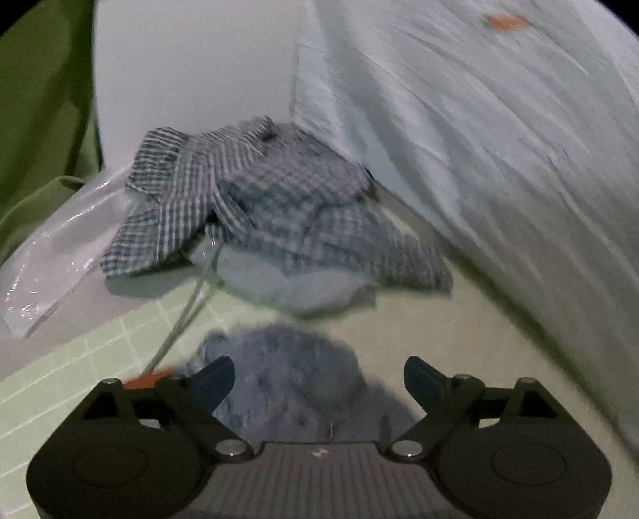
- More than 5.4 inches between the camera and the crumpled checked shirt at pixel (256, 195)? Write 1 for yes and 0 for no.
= 1
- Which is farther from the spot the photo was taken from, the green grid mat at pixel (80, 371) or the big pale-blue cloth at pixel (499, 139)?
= big pale-blue cloth
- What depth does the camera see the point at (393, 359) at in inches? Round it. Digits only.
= 11
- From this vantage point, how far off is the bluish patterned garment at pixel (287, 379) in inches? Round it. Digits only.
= 8
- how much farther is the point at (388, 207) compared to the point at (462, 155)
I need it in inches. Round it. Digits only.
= 6
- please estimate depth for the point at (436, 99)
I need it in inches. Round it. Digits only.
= 12
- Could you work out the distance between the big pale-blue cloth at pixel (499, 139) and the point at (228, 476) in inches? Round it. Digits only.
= 14
